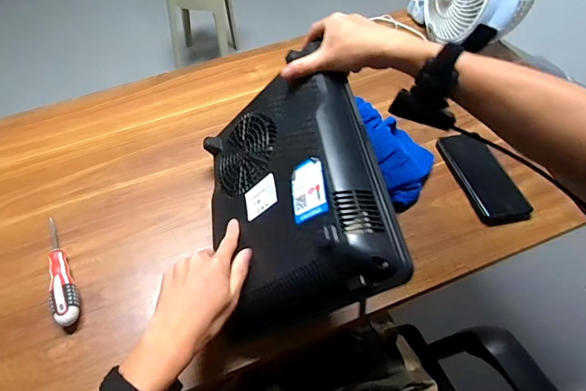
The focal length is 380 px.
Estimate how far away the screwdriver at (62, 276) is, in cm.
57.0
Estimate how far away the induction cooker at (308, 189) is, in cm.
48.4
